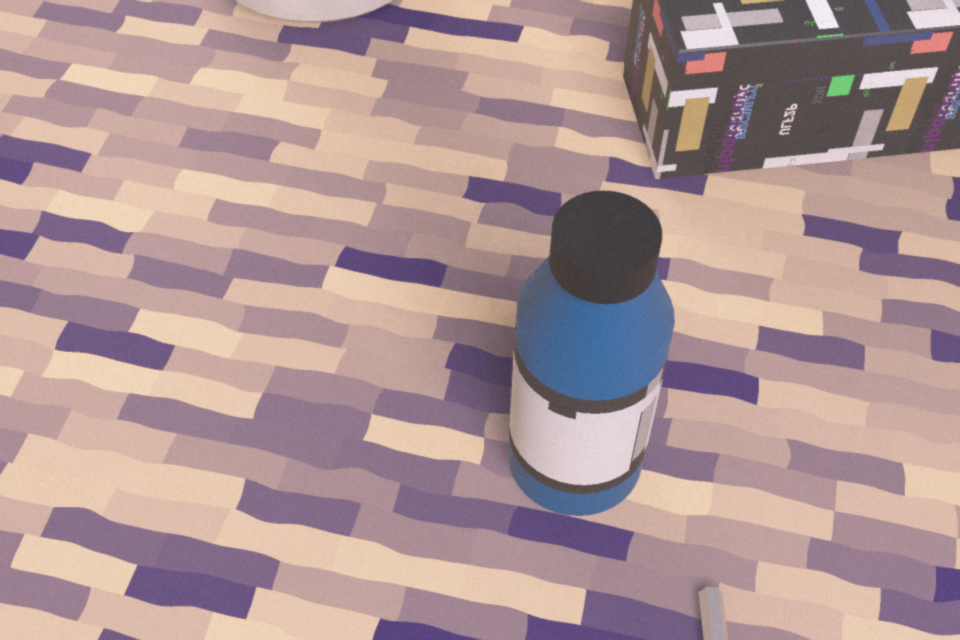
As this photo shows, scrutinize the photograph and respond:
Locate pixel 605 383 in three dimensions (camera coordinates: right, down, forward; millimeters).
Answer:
(36, 18, 352)

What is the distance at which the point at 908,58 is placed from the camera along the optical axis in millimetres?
474

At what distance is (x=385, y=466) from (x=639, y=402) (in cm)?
10.2

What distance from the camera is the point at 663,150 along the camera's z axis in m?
0.495

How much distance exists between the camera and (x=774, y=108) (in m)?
0.485

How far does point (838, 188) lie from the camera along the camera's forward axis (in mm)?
507

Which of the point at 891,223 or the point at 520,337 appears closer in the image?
the point at 520,337

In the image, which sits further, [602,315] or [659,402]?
[659,402]

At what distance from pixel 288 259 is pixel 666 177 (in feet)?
0.515

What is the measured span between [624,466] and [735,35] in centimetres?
17.2

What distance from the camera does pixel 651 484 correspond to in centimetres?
42.2

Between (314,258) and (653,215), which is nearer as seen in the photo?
(653,215)

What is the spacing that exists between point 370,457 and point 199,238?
122 millimetres

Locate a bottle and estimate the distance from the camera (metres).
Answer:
(589,356), 0.346 metres

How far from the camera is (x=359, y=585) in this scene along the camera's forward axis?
39.9cm

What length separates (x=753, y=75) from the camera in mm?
469

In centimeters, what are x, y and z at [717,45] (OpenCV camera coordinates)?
(8.7, -10.1, 45.6)

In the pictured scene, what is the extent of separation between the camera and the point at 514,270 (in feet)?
1.570
